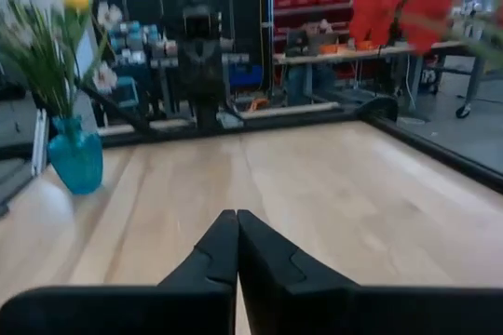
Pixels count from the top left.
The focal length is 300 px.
<question>Can you estimate how long the blue vase is?</question>
<answer>12.9 cm</answer>
<question>What's the distance from my viewpoint to the blue vase?</question>
<answer>47.7 cm</answer>
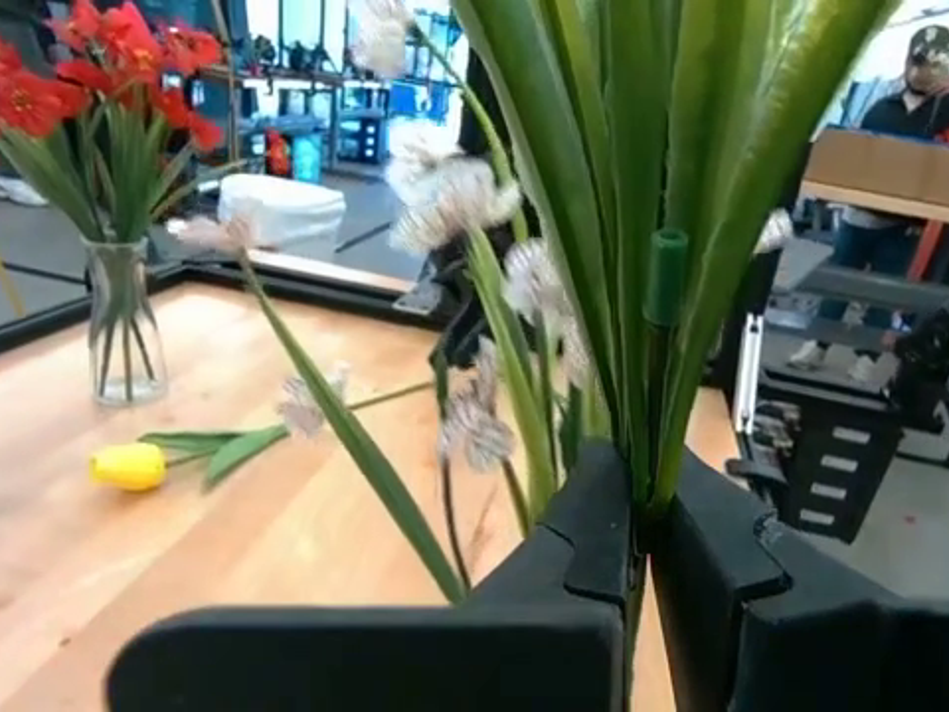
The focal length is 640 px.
<question>Can you estimate how long the vase at (125,349) is?</question>
<answer>14.6 cm</answer>
<question>What's the distance from my viewpoint to the vase at (125,349)?</question>
<answer>56.9 cm</answer>
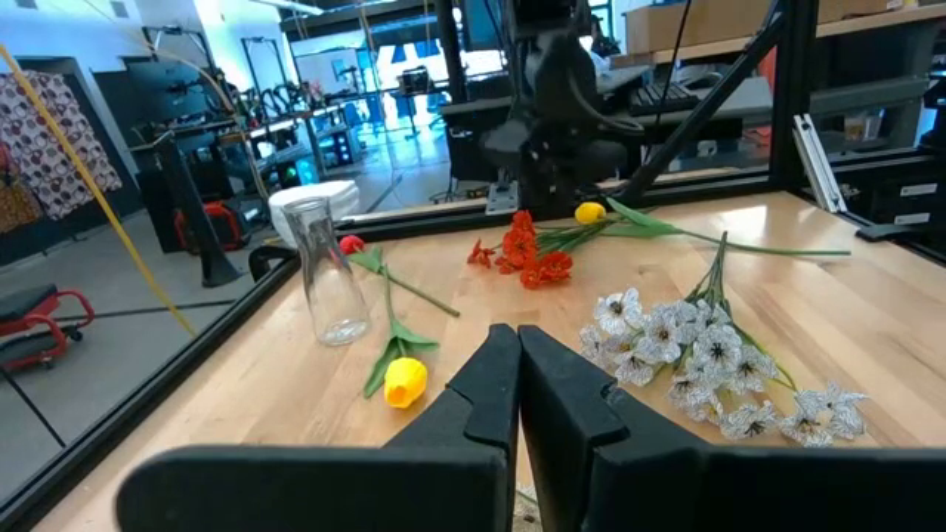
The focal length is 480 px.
<question>What's the distance from my viewpoint to the yellow bud at (405,376)?</question>
<answer>36.5 cm</answer>
